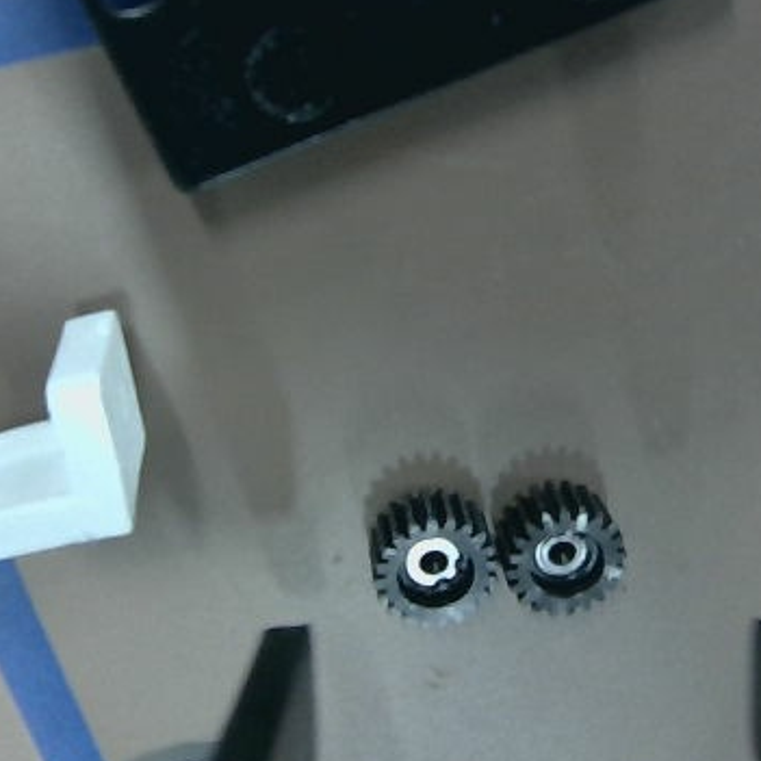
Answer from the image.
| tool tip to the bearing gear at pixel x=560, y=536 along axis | 0.019 metres. |
